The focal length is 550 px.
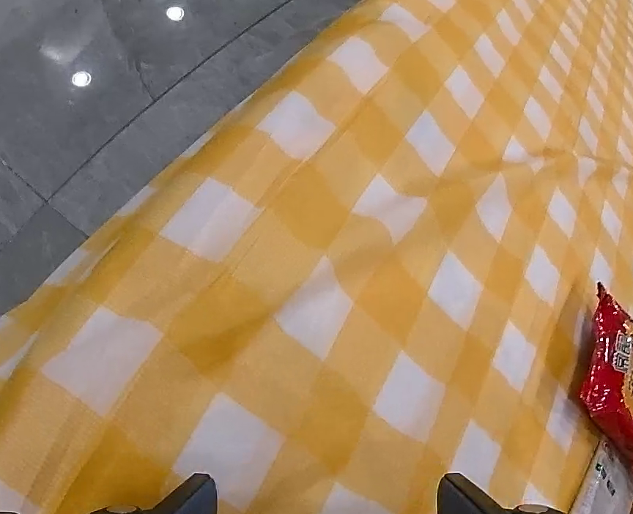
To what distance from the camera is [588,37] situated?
50.1 centimetres

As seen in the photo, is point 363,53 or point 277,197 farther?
point 363,53

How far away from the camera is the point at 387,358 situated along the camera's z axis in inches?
8.25

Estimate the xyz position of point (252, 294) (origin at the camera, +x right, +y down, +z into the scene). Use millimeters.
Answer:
(-21, 12, 182)

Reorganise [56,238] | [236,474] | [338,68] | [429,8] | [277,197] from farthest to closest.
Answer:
[56,238] → [429,8] → [338,68] → [277,197] → [236,474]

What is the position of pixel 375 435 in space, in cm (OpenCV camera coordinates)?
(2.2, 6.6, 19.5)

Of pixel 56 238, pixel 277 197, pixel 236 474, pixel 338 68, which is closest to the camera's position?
pixel 236 474

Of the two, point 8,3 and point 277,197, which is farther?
point 8,3

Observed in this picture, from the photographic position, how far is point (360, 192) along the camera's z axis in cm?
22.7

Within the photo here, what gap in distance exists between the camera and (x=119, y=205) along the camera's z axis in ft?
1.98

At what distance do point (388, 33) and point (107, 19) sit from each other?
21.19 inches

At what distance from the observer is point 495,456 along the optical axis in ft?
0.75

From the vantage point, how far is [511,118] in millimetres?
327

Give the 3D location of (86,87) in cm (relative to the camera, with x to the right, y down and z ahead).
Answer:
(-28.2, -22.1, 61.9)

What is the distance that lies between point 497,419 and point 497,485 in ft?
0.10

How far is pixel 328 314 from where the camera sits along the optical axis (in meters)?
0.20

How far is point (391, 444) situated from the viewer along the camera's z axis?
198 millimetres

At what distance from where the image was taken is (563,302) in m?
0.30

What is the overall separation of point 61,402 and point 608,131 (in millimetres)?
473

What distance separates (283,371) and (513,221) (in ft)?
0.57

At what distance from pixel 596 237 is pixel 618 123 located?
18.8 centimetres

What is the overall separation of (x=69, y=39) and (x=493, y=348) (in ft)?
2.10

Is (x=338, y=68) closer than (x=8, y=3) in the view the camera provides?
Yes
